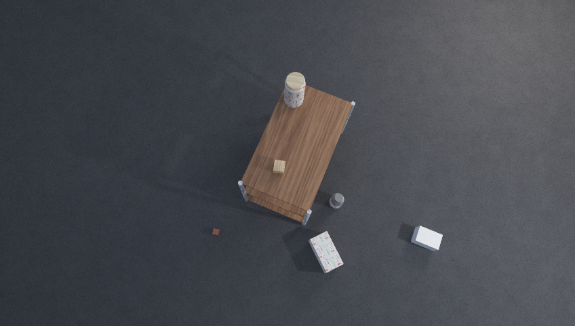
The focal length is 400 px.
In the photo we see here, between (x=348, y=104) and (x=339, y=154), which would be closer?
(x=348, y=104)

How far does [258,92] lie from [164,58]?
431 mm

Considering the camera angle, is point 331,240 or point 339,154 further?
point 339,154

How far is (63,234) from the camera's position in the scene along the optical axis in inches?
58.15

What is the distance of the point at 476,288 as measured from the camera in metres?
1.458

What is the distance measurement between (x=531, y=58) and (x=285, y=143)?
1.221m

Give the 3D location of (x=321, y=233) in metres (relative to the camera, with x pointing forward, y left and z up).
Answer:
(1.432, -0.121, -0.255)

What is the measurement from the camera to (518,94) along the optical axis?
5.539ft

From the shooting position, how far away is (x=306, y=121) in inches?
52.45

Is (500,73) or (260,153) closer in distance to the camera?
(260,153)

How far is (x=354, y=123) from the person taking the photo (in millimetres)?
1632

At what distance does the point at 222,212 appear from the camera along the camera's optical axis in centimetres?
151.4

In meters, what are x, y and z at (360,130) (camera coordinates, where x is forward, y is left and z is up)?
(1.623, -0.298, 0.132)

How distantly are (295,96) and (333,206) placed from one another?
1.530 feet

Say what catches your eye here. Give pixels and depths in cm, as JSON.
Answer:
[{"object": "box", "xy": [325, 252], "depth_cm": 141.4}, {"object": "block", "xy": [279, 166], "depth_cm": 126.0}, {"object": "bottle", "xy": [336, 201], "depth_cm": 144.1}]

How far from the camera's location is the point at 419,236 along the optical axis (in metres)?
1.452

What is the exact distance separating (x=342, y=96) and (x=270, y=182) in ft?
1.959

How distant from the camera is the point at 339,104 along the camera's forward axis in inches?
53.23
